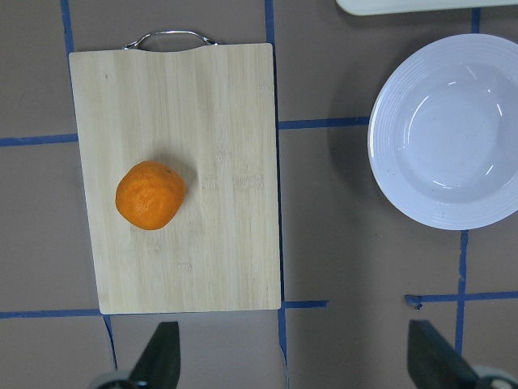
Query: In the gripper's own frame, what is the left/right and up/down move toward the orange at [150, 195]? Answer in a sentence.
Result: I'd say 0.133 m left and 0.031 m up.
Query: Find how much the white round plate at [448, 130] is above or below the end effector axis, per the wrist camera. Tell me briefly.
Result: Looks like 0.106 m up.
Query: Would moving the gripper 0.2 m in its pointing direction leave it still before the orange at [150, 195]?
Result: Yes
